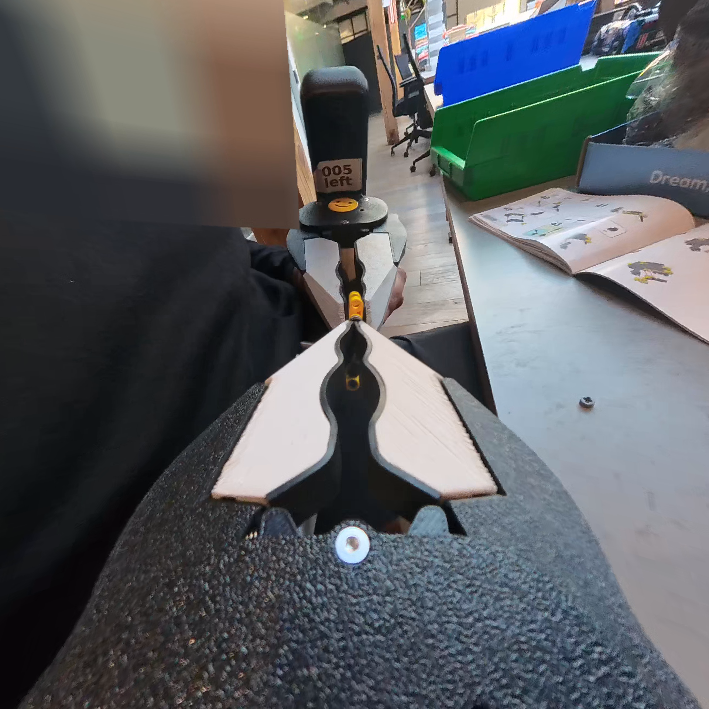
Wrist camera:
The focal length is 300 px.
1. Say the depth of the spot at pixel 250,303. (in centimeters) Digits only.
21.8
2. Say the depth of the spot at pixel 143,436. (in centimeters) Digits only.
16.7
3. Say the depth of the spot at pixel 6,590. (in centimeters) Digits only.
11.5
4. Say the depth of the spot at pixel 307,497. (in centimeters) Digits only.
6.8
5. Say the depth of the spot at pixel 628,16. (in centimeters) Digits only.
63.9
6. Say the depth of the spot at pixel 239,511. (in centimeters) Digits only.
6.1
